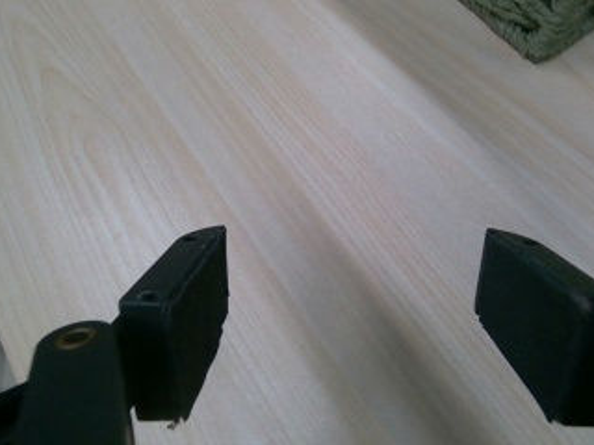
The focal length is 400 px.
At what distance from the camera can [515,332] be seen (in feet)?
0.271

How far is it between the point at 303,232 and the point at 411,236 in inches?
1.62

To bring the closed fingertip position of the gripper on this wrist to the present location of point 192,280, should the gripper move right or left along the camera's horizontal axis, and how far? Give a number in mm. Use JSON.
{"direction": "left", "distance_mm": 33}

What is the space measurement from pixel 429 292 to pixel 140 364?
10.5cm

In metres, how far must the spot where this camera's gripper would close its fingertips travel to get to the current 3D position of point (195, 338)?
0.050

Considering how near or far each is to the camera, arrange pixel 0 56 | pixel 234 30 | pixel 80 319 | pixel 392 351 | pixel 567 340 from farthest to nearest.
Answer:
pixel 0 56
pixel 234 30
pixel 80 319
pixel 392 351
pixel 567 340

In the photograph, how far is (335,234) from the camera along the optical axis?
0.156 m

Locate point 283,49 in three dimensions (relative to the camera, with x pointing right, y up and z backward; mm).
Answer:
(-6, 80, -186)

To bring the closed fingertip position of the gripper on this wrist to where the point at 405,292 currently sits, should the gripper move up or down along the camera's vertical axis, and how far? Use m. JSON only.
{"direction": "down", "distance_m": 0.019}

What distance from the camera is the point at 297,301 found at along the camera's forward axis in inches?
5.96

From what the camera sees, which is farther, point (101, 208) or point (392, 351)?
point (101, 208)

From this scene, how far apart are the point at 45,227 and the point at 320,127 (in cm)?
12.9

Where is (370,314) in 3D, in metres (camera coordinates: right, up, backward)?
(0.027, -0.033, -0.145)

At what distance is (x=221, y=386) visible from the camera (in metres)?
0.148

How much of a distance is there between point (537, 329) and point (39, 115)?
225mm

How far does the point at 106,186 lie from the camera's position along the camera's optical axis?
182 millimetres

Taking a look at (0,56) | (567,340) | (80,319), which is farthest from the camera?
(0,56)

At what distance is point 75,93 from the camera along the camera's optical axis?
0.201 meters

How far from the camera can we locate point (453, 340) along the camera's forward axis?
0.451ft

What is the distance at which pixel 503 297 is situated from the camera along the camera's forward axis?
0.284 feet

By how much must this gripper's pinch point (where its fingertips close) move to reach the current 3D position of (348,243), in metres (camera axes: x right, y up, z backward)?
(0.006, -0.002, -0.042)

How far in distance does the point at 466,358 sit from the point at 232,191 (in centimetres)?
10.9

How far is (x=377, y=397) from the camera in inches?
5.39

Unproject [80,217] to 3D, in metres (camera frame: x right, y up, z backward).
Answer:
(-0.094, 0.002, -0.180)

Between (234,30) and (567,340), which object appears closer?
(567,340)

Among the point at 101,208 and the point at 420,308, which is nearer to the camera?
the point at 420,308
